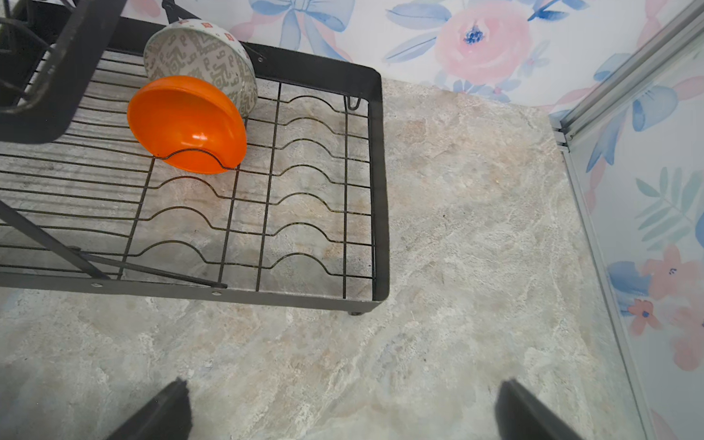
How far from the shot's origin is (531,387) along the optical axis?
1.234 ft

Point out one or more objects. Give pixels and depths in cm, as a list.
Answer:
- black dish rack [379,176]: 37.8 cm
- plain orange bowl [186,123]: 34.3 cm
- pale green geometric bowl [201,58]: 32.3 cm

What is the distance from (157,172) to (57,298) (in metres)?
0.147

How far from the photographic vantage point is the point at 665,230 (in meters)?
0.459

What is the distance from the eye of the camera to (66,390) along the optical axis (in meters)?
0.277

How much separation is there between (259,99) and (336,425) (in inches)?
14.34

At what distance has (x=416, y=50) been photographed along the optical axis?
1.632 ft

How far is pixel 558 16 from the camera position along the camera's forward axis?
0.449 metres

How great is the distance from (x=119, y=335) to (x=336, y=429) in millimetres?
222

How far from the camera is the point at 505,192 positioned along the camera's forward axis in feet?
1.584

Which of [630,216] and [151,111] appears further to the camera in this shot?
[630,216]

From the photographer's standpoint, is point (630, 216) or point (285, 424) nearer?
point (285, 424)

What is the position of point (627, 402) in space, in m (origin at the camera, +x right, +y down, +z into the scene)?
(0.326, 0.203, 0.397)

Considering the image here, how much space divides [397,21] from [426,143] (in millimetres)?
165

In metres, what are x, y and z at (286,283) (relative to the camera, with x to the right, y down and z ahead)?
(-0.073, 0.065, 0.355)

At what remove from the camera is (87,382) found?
282mm

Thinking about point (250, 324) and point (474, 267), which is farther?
point (474, 267)

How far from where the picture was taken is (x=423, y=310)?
38.2cm
